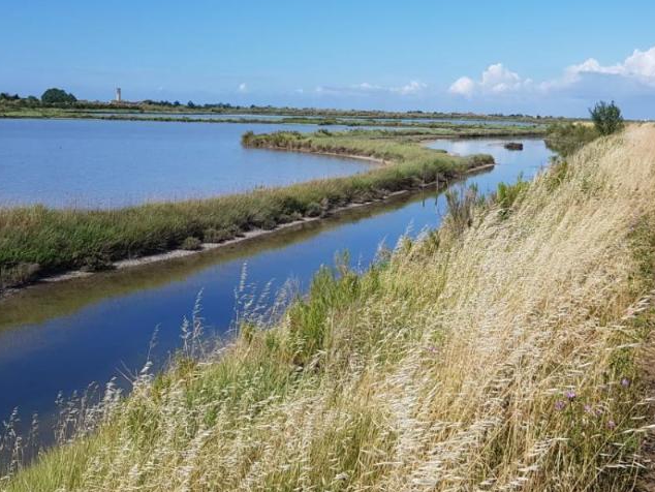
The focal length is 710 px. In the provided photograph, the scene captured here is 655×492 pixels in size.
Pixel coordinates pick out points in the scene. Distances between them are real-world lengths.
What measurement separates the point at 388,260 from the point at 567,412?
8.83 metres

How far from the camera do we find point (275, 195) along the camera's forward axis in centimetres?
2893

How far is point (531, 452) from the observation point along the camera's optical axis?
346 cm

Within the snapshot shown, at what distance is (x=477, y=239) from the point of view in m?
9.00

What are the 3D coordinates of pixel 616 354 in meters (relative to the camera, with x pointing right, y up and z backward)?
(2.56, -0.96, -6.19)

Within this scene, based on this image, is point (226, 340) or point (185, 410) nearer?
point (185, 410)

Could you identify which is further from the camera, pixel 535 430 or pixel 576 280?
pixel 576 280

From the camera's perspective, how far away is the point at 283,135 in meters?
73.6

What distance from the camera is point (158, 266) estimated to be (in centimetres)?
2060

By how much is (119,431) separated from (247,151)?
198 feet

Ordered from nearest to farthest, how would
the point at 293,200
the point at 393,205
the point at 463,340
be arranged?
the point at 463,340 → the point at 293,200 → the point at 393,205

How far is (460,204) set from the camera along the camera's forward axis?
57.7 ft

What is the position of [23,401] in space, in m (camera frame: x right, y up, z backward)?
(-4.27, -2.17, -10.98)

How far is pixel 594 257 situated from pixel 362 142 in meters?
58.3

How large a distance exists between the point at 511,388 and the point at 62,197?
27.7 metres

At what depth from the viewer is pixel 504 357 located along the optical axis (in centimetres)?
501

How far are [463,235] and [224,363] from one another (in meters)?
5.57

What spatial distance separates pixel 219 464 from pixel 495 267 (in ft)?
11.7

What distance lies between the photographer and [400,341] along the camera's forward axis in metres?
6.65

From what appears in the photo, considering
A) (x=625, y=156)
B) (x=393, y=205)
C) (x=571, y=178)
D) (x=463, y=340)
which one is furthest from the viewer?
(x=393, y=205)

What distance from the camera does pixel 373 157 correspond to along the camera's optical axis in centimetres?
5761

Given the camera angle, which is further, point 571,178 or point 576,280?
point 571,178

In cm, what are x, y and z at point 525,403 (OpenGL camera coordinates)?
(126, -100, -451)
